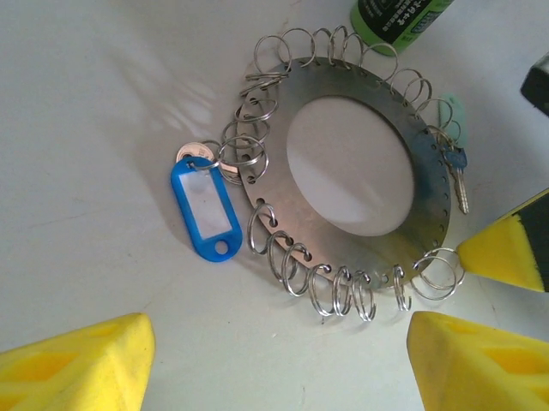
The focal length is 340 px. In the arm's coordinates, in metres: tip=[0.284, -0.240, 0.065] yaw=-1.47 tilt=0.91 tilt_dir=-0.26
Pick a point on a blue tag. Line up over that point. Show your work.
Blue tag: pixel (210, 218)
Spot straight below the gripper: (229, 333)
Error right in the image ~ -0.011 m
Error up in the image ~ 0.047 m
Image right, in the arm's axes = (cos(yaw), sin(yaw)) = (cos(-1.47), sin(-1.47)) = (0.101, -0.995)
Image up, in the arm's axes = (-sin(yaw), cos(yaw)) = (0.995, 0.101)
Move = error right * image right + error up * image up = -0.011 * (0.101, -0.995) + 0.047 * (0.995, 0.101) = (0.046, 0.016) m
Goal = tip + move = (0.284, -0.240) + (0.046, 0.016) = (0.330, -0.224) m
Distance to move = sqrt(0.046**2 + 0.016**2) = 0.049 m
Lined up to begin with (within 0.02 m)? 0.049 >= 0.02, so no
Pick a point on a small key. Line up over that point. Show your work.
Small key: pixel (455, 156)
Spot straight below the gripper: (229, 333)
Error right in the image ~ 0.149 m
Error up in the image ~ 0.111 m
Image right, in the arm's axes = (cos(yaw), sin(yaw)) = (cos(-1.47), sin(-1.47)) = (0.101, -0.995)
Image up, in the arm's axes = (-sin(yaw), cos(yaw)) = (0.995, 0.101)
Move = error right * image right + error up * image up = 0.149 * (0.101, -0.995) + 0.111 * (0.995, 0.101) = (0.125, -0.137) m
Goal = tip + move = (0.284, -0.240) + (0.125, -0.137) = (0.409, -0.377) m
Distance to move = sqrt(0.125**2 + (-0.137)**2) = 0.185 m
Lined up to begin with (within 0.02 m)? 0.185 >= 0.02, so no
